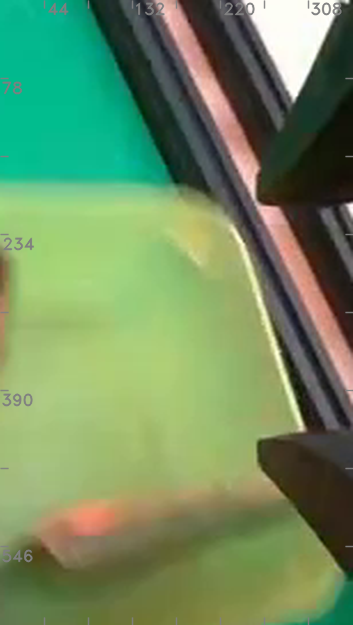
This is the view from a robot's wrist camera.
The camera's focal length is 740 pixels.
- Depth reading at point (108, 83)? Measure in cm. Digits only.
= 34.6
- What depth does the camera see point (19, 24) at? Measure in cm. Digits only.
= 33.6
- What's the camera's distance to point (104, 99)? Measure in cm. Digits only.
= 34.1
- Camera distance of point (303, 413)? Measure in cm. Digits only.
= 31.0
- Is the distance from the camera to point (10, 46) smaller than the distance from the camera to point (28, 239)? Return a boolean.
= False
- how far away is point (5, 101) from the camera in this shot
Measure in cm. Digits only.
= 31.3
